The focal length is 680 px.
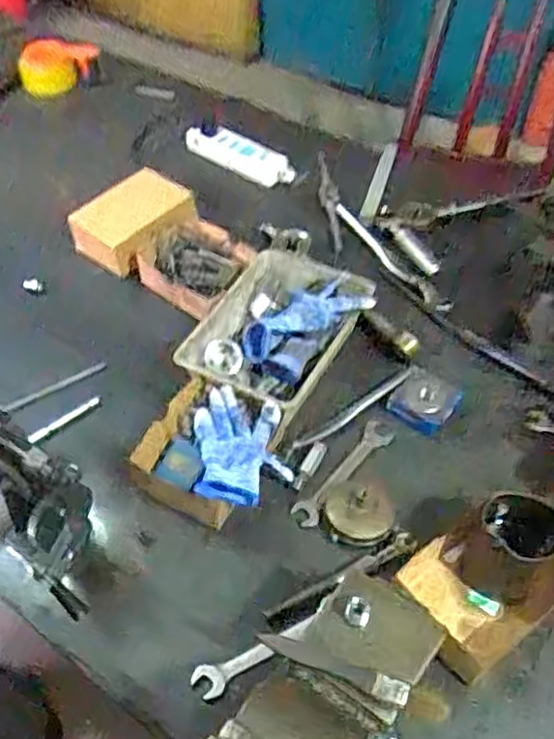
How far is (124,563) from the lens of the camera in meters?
0.712

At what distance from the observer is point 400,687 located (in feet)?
1.713

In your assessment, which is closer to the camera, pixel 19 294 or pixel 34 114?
pixel 19 294

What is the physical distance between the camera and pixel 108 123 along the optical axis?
1.436 meters

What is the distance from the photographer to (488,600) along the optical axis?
0.686 m

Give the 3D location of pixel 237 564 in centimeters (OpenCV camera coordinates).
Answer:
(-4.3, 21.3, 72.2)

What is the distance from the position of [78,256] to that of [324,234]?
1.296 ft

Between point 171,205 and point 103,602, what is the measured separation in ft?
2.030

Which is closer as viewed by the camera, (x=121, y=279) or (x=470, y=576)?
(x=470, y=576)

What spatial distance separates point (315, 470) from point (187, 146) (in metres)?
0.754

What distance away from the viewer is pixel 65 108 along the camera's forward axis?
148.1cm

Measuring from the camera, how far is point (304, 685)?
53.5 cm

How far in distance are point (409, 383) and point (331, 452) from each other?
13.8 cm

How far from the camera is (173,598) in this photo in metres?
0.687

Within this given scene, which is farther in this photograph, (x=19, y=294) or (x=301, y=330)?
(x=19, y=294)

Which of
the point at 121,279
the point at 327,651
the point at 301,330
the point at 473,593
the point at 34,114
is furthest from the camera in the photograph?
the point at 34,114

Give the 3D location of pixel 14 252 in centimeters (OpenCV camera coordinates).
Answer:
(-42.3, -18.5, 110.7)

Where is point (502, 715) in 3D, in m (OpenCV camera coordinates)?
(0.214, 0.328, 0.624)

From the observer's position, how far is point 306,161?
1.110 meters

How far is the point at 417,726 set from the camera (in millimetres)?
596

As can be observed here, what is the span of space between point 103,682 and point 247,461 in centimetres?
28.1

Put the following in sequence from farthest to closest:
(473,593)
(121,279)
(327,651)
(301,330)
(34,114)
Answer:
1. (34,114)
2. (121,279)
3. (301,330)
4. (473,593)
5. (327,651)

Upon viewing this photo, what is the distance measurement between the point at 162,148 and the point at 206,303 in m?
0.562
